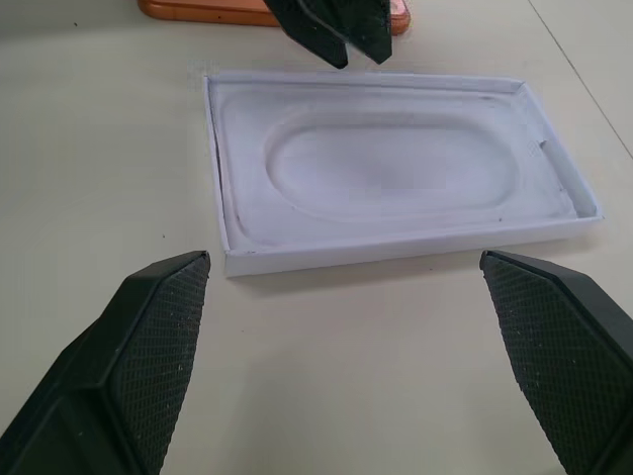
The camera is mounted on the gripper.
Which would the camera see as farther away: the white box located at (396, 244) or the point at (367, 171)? the point at (367, 171)
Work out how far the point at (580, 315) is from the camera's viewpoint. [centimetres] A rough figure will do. around 7 centimetres
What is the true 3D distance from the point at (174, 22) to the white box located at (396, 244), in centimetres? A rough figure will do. around 18 centimetres
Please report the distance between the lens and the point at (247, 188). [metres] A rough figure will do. around 0.18 metres
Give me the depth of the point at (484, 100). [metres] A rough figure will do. around 0.25 metres
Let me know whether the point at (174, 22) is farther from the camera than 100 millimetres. yes
